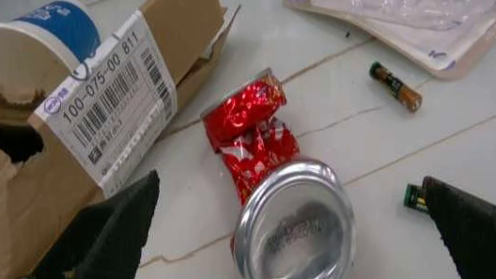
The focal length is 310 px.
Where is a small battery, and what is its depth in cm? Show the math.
Position in the image: (394, 86)
Endpoints: (372, 64), (419, 107)
Size in the image = √((419 - 372)² + (107 - 64)²) = 64 px
Real size ≈ 4.2 cm
Depth = focal length × real size / size in the image = 310 × 4.2 / 64 = 20.3 cm
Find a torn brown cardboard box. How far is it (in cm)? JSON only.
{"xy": [83, 129], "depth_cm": 17.3}
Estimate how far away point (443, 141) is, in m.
0.186
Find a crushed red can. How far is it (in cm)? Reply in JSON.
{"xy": [279, 199], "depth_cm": 13.1}
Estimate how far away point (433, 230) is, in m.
0.157
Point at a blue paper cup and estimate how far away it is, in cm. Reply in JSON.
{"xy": [39, 38], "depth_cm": 22.1}
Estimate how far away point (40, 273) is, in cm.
7.1
